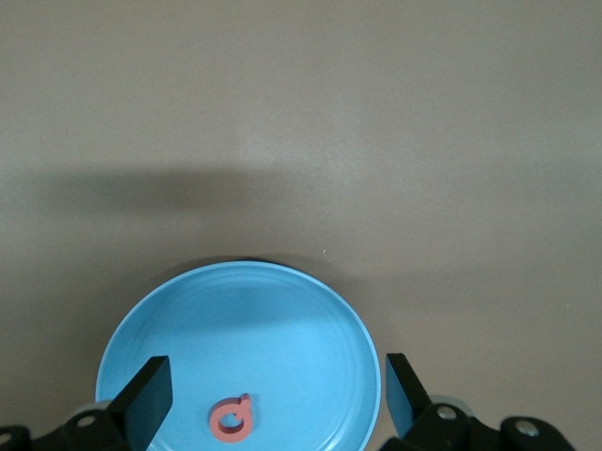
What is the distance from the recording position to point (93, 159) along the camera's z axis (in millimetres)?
246

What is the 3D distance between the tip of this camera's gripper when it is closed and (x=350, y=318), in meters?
0.10

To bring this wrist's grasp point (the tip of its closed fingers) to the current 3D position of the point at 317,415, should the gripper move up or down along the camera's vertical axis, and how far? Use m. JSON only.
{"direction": "down", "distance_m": 0.086}

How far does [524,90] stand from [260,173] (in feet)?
0.69

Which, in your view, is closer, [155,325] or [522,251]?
[155,325]

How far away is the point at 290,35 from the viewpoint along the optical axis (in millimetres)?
251

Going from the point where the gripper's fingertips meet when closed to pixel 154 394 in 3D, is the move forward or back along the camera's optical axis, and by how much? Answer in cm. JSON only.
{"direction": "back", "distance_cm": 3.1}

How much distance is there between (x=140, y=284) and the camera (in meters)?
0.26

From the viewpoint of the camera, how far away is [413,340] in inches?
11.34

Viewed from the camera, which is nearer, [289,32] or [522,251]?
[289,32]

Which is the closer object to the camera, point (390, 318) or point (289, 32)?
point (289, 32)

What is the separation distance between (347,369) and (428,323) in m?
0.07

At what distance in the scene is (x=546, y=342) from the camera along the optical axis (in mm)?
302

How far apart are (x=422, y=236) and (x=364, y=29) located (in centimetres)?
15.7

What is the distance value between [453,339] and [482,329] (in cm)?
2.5

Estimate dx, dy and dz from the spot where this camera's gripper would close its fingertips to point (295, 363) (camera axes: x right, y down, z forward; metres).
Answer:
(0.005, 0.043, 0.111)

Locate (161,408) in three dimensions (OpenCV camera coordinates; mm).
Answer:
(-54, 70, 138)

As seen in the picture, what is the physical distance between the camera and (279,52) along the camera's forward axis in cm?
25.2

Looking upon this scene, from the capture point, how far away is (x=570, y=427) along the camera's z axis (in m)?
0.31

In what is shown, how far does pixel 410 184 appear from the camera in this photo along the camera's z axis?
0.27 m

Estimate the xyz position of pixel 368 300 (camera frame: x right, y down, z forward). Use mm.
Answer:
(50, 56, 280)

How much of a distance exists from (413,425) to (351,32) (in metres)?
0.25

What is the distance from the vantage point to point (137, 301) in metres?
0.26

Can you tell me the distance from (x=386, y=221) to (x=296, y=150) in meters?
0.09

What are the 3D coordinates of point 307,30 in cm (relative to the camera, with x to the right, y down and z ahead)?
(0.3, -13.7, 25.2)
